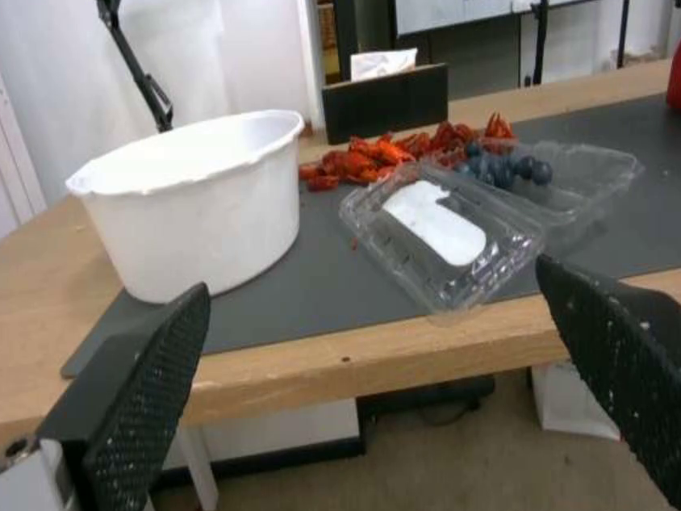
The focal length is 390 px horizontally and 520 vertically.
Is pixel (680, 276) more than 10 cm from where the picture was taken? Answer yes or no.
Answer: yes
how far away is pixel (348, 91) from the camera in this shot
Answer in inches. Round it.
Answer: 27
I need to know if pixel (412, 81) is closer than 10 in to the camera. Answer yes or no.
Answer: no
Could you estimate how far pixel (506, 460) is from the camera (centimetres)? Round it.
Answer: 112
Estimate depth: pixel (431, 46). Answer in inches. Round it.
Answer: 107
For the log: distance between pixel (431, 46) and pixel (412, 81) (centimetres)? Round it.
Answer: 227
